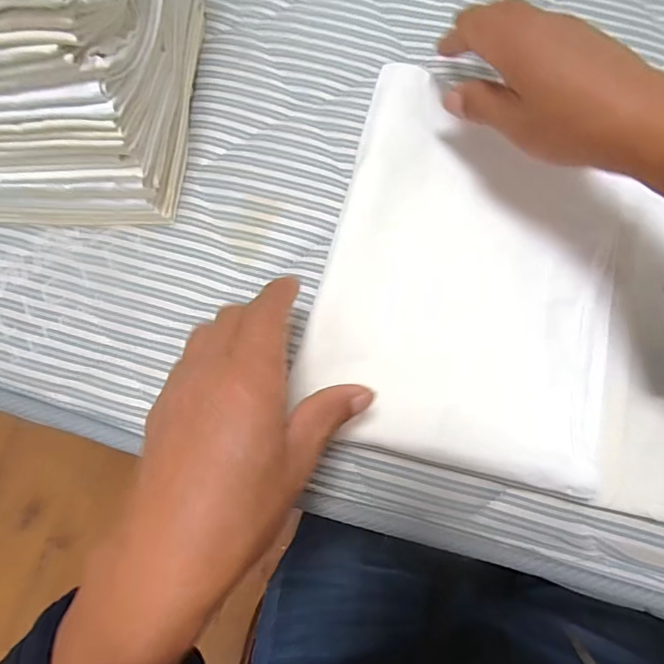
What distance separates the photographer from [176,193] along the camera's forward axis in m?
0.33

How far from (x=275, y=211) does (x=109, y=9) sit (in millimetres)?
144

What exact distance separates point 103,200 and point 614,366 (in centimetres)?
34.8

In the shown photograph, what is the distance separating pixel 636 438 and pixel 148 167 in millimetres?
345

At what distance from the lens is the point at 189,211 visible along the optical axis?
0.34m

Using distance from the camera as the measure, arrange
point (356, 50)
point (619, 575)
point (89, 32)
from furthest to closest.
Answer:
1. point (356, 50)
2. point (619, 575)
3. point (89, 32)

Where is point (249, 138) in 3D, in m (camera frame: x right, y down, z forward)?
(-0.063, -0.147, 0.353)

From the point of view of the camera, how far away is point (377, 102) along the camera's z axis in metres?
0.34

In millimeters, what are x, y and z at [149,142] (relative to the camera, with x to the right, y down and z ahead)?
(-113, -118, 291)

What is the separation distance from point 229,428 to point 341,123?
257mm

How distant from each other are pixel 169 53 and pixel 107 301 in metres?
0.17

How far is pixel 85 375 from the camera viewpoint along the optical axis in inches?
12.30

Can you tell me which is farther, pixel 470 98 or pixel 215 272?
pixel 215 272

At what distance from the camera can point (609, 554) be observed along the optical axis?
287 mm

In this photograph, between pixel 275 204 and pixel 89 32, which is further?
pixel 275 204

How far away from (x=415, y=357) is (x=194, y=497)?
0.545 ft

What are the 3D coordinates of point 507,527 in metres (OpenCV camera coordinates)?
(0.110, 0.122, 0.291)

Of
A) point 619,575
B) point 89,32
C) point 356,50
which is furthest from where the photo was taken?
point 356,50

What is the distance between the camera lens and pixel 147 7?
0.27 metres

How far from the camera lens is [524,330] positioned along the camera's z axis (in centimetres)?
30.5

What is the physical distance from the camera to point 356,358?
301mm

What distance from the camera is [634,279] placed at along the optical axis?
318 mm
